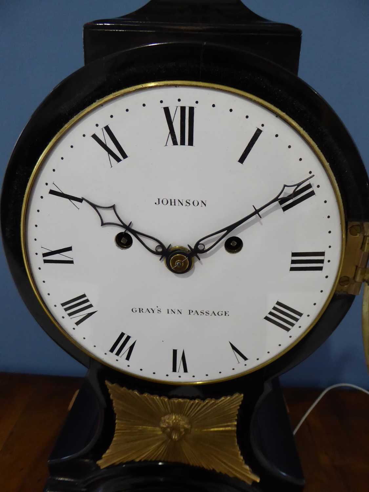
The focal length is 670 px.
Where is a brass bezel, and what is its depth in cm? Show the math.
Position in the image: (197, 85)
Endpoints: (20, 225), (340, 200)
Span in the image = √((340 − 20)² + (225 − 200)²) = 321 px
Physical span ≈ 19.5 cm
Depth = focal length × physical span ÷ span in the image = 670 × 19.5 ÷ 321 = 40.7 cm
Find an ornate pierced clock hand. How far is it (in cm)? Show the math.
Position in the image: (235, 224)
Endpoints: (188, 255), (313, 175)
Span in the image = √((313 − 188)² + (255 − 175)²) = 148 px
Physical span ≈ 9.4 cm
Depth = focal length × physical span ÷ span in the image = 670 × 9.4 ÷ 148 = 42.6 cm
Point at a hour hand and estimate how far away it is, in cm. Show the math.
Position in the image: (116, 221)
Endpoints: (83, 198), (165, 253)
Span in the image = √((165 − 83)² + (253 − 198)²) = 99 px
Physical span ≈ 6.3 cm
Depth = focal length × physical span ÷ span in the image = 670 × 6.3 ÷ 99 = 42.6 cm
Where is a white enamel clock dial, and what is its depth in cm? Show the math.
Position in the image: (181, 205)
Endpoints: (26, 210), (341, 255)
Span in the image = √((341 − 26)² + (255 − 210)²) = 318 px
Physical span ≈ 20.2 cm
Depth = focal length × physical span ÷ span in the image = 670 × 20.2 ÷ 318 = 42.6 cm
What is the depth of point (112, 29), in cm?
42.3
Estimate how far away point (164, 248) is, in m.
0.431
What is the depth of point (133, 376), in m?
0.465
